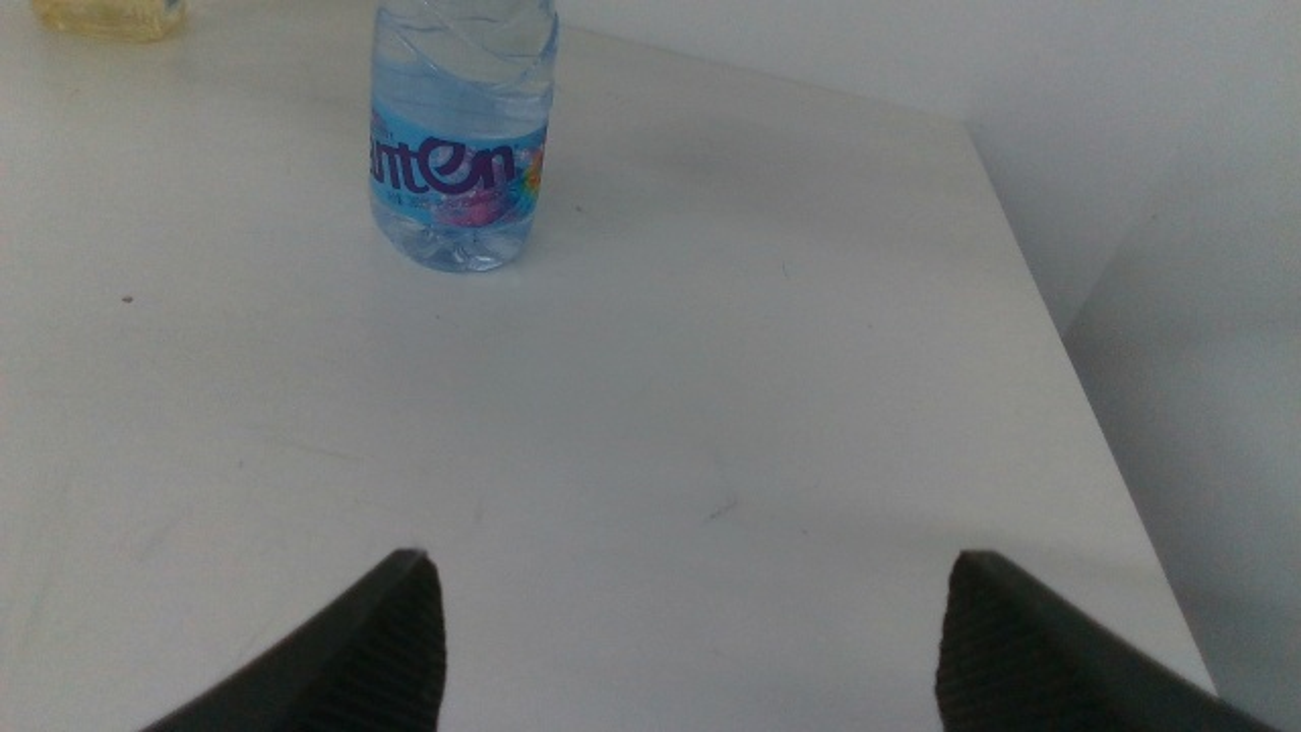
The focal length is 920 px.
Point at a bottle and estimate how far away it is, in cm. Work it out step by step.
Position in the image: (462, 62)
Edge pixels: (372, 132), (543, 137)
Size in the image = √((543 − 372)² + (137 − 132)²) = 171 px
Physical size ≈ 6.3 cm
Depth = focal length × physical size ÷ size in the image = 920 × 6.3 ÷ 171 = 33.9 cm
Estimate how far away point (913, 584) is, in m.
0.302
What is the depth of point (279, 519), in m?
0.266
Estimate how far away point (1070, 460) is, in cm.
36.8
